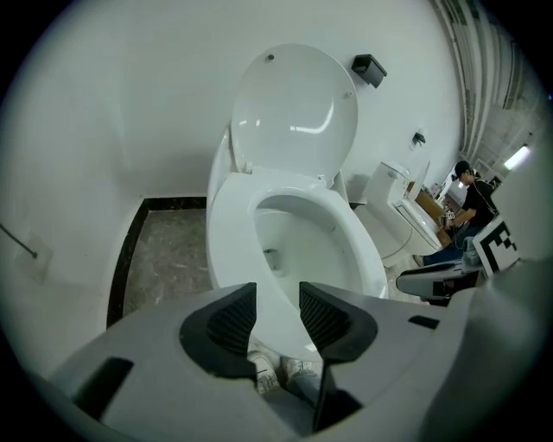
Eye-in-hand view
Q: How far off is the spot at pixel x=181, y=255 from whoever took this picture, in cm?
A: approximately 52.0 centimetres
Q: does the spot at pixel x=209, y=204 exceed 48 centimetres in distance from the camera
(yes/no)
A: no
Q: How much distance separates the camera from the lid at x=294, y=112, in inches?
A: approximately 11.4 inches
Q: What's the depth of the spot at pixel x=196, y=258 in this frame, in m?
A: approximately 0.535 metres
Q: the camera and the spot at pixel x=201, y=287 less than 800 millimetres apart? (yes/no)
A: yes
